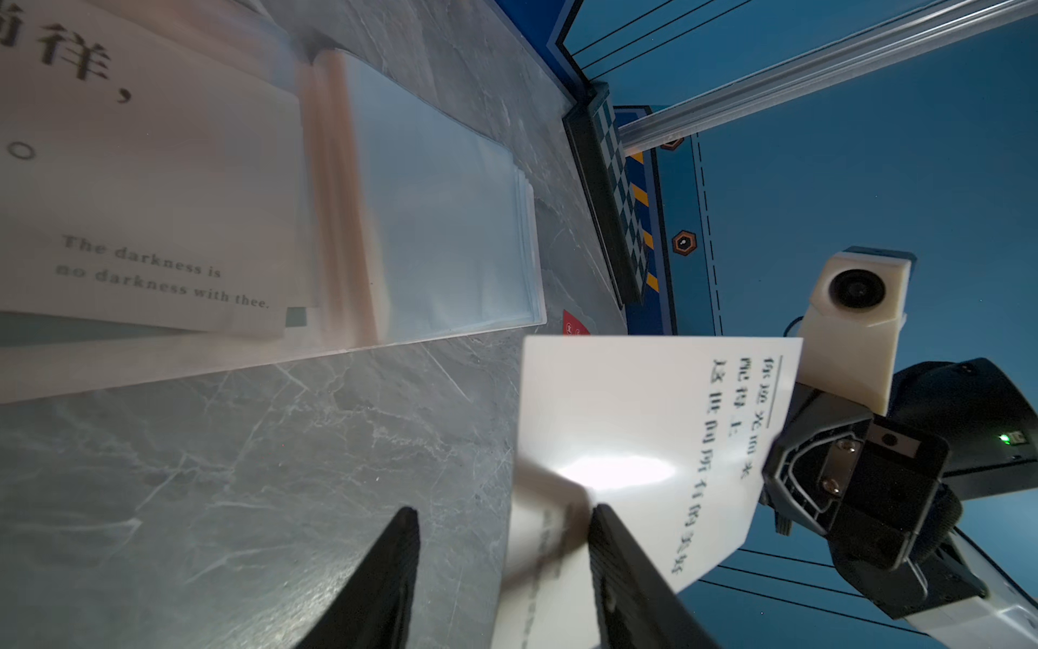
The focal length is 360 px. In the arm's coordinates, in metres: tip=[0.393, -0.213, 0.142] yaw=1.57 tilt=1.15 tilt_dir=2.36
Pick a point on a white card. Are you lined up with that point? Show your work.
White card: pixel (153, 145)
Spot straight below the gripper: (508, 524)
Gap right in the picture ≈ -0.063 m
Gap up in the picture ≈ 0.110 m
Picture right, in the arm's axes = (cos(yaw), sin(yaw)) = (cos(1.57), sin(1.57)) = (0.001, 1.000)
Picture up, in the arm's axes = (-sin(yaw), cos(yaw)) = (-1.000, 0.001)
Move = gap right · picture right + gap up · picture up = -0.063 · (0.001, 1.000) + 0.110 · (-1.000, 0.001) = (-0.110, -0.063) m
New position = tip + move = (0.393, -0.213) + (-0.110, -0.063) = (0.283, -0.276) m
Distance to move = √((-0.110)² + (-0.063)²) = 0.127 m
Lined up (within 0.02 m)? 0.127 ≥ 0.02, so no
